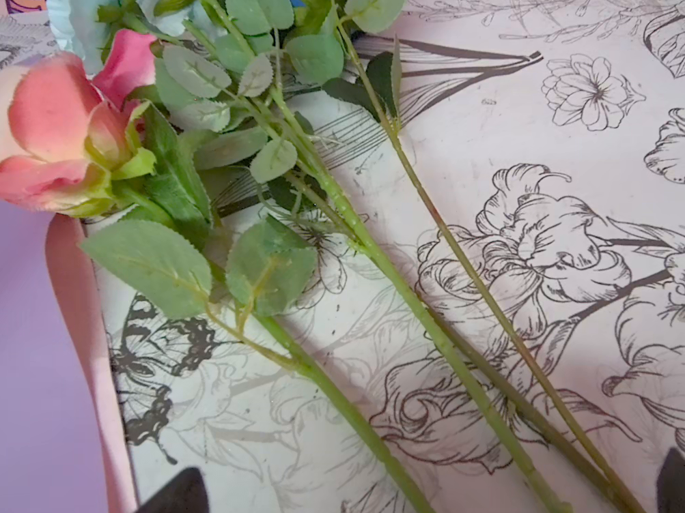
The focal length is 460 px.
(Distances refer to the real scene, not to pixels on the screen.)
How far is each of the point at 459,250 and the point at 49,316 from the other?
0.183 meters

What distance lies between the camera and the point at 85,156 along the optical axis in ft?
0.750

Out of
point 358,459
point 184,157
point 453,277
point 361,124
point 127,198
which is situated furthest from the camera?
point 361,124

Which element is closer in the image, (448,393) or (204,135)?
(448,393)

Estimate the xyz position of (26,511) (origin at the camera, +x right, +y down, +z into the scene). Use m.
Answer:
(-0.104, 0.081, 0.188)

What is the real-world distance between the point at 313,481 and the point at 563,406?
91mm

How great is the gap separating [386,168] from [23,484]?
0.605 ft

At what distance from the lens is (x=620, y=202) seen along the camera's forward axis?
7.68 inches

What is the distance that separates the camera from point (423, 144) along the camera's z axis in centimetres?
24.4

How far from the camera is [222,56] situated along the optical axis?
0.871 ft

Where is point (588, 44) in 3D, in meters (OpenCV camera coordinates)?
(0.156, -0.126, 0.262)

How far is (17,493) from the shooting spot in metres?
0.192

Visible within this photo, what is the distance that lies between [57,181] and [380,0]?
175 mm

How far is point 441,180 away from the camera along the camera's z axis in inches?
8.96

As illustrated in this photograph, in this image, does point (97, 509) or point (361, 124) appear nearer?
point (97, 509)

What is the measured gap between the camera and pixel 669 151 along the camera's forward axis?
0.670 feet

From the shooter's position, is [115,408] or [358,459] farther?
[115,408]

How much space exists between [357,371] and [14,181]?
16.8 centimetres

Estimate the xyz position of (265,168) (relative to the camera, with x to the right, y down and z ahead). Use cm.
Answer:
(-3.2, -3.7, 21.5)

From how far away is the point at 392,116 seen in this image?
24.6 cm

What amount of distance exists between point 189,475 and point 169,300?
12.0cm

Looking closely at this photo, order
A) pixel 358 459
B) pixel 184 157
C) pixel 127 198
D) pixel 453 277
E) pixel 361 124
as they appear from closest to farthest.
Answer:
pixel 358 459 → pixel 453 277 → pixel 184 157 → pixel 127 198 → pixel 361 124

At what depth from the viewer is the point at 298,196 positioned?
22.7 centimetres
